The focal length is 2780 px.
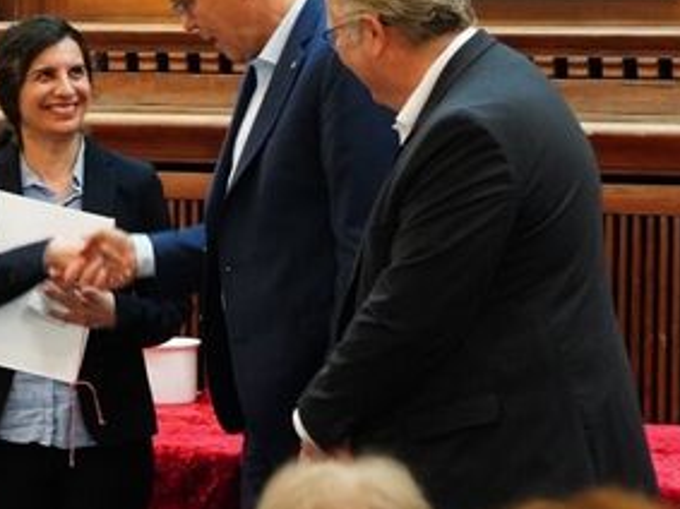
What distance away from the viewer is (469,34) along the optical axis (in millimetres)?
3610

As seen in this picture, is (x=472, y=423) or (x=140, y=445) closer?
(x=472, y=423)

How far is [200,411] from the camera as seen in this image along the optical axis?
4.99 meters

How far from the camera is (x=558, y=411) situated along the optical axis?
351cm

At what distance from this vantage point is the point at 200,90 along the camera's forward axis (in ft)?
18.6

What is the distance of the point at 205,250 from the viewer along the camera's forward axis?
4.18 meters

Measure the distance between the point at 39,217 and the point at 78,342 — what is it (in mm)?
200

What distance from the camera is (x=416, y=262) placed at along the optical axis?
3.44 m

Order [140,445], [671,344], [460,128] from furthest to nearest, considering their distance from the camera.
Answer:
[671,344]
[140,445]
[460,128]

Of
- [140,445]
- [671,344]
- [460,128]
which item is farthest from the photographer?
[671,344]

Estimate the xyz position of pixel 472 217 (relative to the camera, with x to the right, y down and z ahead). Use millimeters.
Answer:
(163, -46, 3430)

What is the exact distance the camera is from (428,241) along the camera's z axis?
344 centimetres

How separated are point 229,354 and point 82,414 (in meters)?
0.28

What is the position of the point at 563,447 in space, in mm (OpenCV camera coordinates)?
(283, 245, 3514)

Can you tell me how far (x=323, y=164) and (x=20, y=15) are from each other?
95.3 inches

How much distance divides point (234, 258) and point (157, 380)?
1.18 metres

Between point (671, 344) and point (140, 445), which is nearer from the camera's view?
point (140, 445)

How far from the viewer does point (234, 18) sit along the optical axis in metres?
4.03

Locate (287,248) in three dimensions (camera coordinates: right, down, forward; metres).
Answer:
(-0.07, -0.01, 3.90)

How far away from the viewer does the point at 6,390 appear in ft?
13.9

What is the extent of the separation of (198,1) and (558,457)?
3.11 feet

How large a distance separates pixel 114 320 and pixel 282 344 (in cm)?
44
